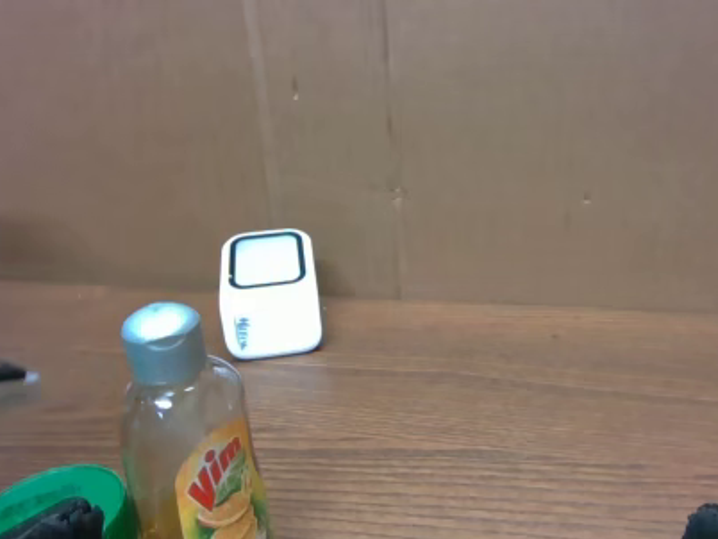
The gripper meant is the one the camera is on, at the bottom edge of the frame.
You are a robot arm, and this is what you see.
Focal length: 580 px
[request] What distance along the pointing axis separates the jaws from the yellow bottle?
[reply] 128 millimeters
[request] What distance along the pointing axis separates the jaws from the label at (220, 493)?
[reply] 131 millimeters
[request] Relative to my fingertips, how far to the side is the label at (220, 493)?
[reply] 85 millimeters to the left
[request] The yellow bottle - right of the hand or not?
[reply] No
